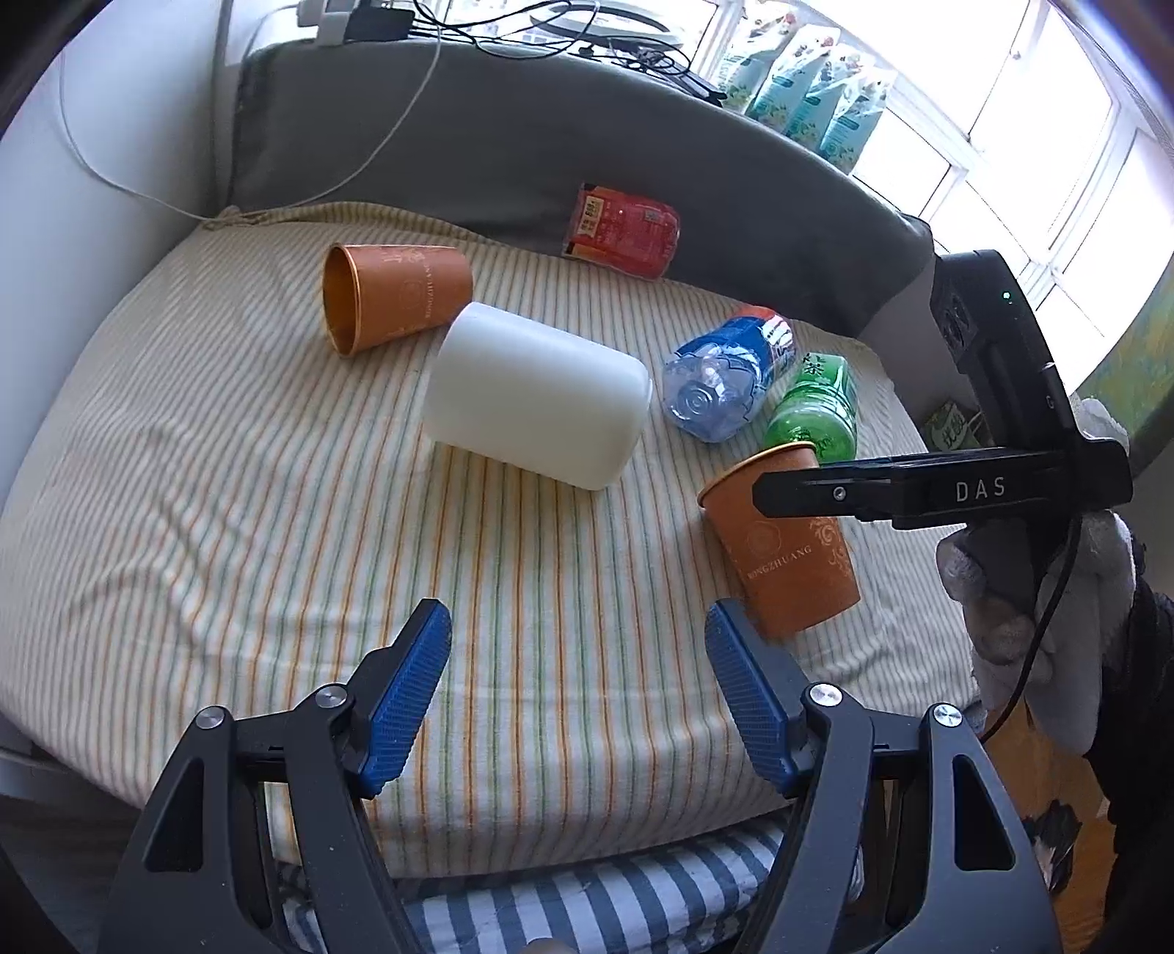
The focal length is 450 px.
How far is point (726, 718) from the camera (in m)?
0.182
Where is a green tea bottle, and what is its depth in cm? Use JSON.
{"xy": [817, 412], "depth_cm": 25.2}
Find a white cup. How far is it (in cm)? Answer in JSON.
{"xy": [532, 395], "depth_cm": 19.1}
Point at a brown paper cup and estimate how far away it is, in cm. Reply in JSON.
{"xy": [381, 293], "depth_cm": 21.6}
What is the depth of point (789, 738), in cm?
6.2
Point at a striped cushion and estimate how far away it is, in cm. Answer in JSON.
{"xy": [234, 508], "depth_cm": 17.4}
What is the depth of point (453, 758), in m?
0.147
